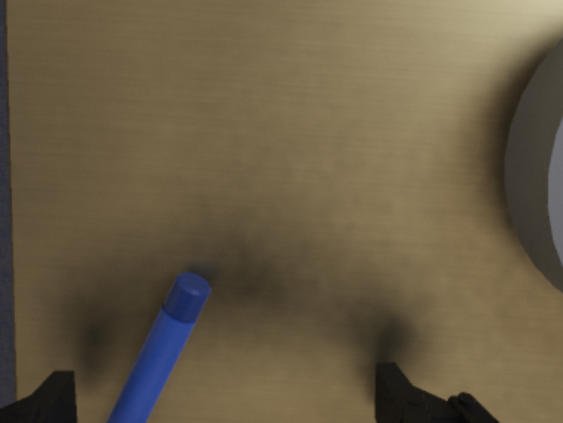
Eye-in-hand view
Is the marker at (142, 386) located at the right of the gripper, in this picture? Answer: No
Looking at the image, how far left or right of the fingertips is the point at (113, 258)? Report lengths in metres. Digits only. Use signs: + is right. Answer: -0.038
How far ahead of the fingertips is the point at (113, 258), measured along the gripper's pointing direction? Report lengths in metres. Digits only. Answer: 0.007
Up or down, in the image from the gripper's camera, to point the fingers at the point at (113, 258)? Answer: up
